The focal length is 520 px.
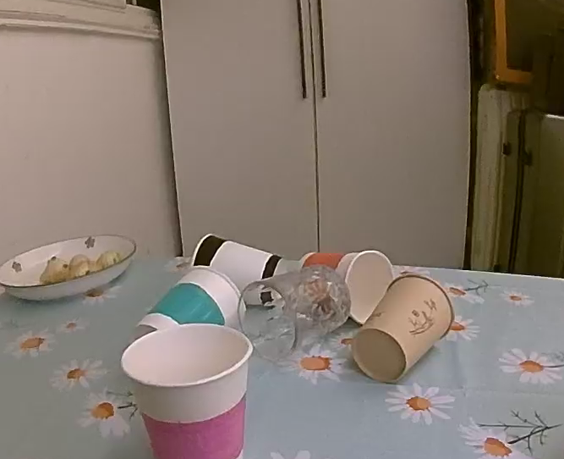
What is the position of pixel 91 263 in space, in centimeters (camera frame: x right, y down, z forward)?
(-25.2, 3.8, 66.1)

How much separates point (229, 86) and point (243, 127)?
150 mm

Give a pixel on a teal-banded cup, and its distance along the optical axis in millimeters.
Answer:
(188, 306), 440 millimeters

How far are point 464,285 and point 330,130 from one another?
3.771 feet

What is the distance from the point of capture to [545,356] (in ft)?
1.46

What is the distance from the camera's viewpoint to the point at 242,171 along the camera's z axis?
1.79 m

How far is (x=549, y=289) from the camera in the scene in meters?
0.61

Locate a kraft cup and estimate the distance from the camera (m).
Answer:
(403, 329), 0.404 m

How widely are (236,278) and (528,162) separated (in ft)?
3.08

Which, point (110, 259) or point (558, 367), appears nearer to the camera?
point (558, 367)

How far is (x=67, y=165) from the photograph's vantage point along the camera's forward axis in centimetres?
126.6

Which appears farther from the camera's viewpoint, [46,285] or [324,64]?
[324,64]

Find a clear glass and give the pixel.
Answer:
(296, 306)

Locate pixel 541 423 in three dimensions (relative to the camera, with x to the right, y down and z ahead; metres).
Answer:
(0.205, 0.136, 0.347)

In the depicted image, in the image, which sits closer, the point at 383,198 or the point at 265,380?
the point at 265,380

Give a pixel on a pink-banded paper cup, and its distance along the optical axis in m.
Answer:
(191,409), 0.263 m

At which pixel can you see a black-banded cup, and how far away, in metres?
[237,257], 0.565 metres

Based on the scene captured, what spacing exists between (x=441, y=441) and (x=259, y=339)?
20.2 centimetres

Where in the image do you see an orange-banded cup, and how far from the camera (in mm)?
[355,280], 501 mm

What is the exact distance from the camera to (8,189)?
1040 millimetres

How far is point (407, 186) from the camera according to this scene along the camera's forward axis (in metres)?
1.69

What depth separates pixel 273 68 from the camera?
168.0 centimetres

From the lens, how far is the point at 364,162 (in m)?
1.70
